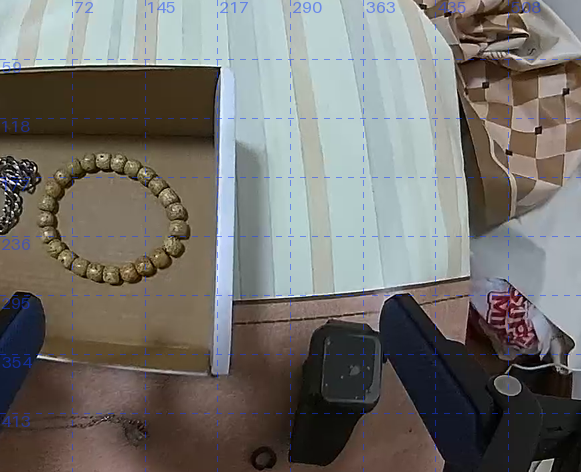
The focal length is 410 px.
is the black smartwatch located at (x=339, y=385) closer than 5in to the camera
nope

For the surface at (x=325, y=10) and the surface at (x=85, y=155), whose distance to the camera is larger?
It would be the surface at (x=325, y=10).

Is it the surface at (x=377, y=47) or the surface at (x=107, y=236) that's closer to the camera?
The surface at (x=107, y=236), by the look of it.

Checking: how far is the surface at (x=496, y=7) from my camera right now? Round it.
Maybe 19in.

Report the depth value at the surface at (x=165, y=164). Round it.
I'd say 8in.

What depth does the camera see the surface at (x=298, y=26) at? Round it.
The surface at (x=298, y=26) sits about 10in away.

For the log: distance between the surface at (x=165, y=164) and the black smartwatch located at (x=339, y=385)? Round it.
roughly 6in

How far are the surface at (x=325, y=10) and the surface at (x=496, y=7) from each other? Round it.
That's roughly 16in.

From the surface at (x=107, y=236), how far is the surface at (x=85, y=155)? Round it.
Estimated: 2in.

